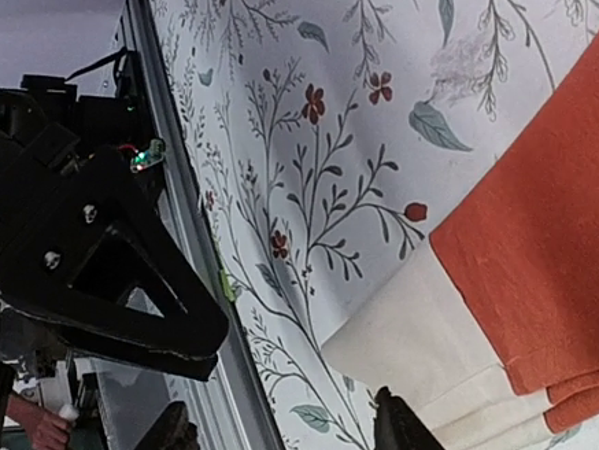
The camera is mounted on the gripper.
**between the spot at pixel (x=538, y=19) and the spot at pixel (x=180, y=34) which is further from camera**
spot at pixel (x=180, y=34)

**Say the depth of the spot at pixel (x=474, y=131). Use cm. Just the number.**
15.1

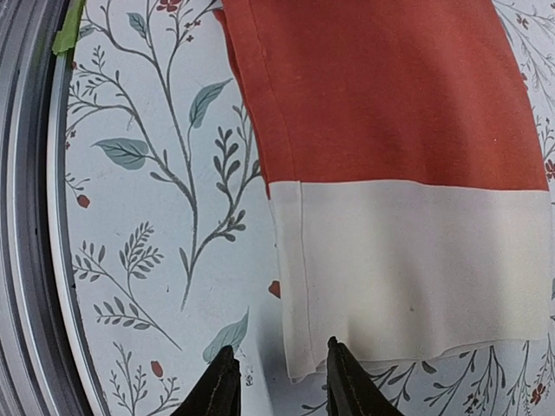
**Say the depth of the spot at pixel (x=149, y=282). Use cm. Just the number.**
11.9

